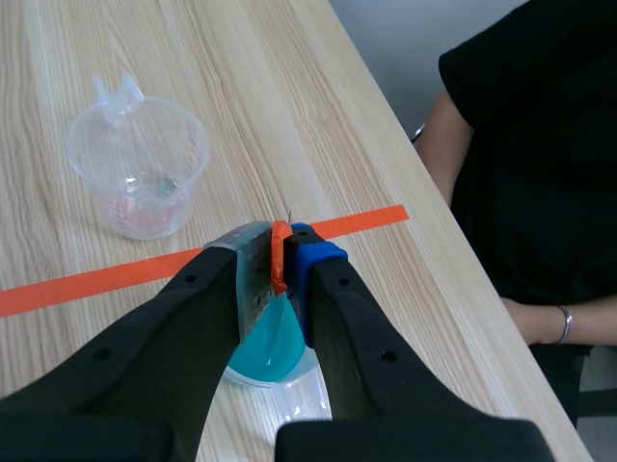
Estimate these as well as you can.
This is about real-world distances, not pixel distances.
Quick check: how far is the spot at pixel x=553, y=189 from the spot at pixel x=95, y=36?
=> 59.7 cm
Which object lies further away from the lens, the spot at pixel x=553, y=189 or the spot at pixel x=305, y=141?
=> the spot at pixel x=553, y=189
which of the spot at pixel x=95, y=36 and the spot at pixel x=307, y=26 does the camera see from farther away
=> the spot at pixel x=307, y=26
